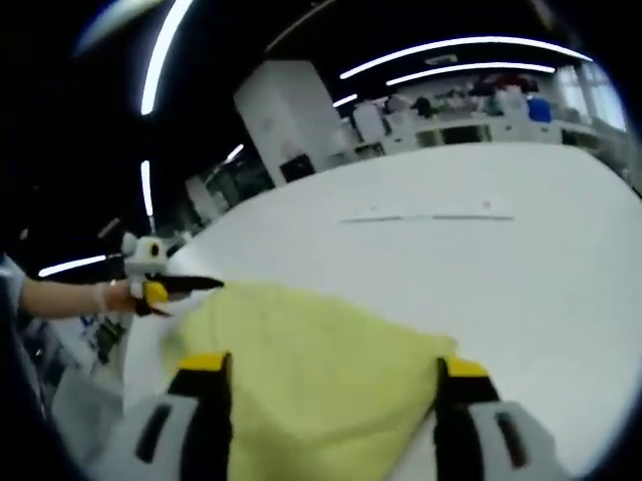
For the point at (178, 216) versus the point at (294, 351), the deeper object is the point at (178, 216).
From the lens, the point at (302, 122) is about 237 cm away.
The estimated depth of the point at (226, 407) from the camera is 7 cm.
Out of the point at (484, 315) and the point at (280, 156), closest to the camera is the point at (484, 315).
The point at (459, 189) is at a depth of 31 cm.
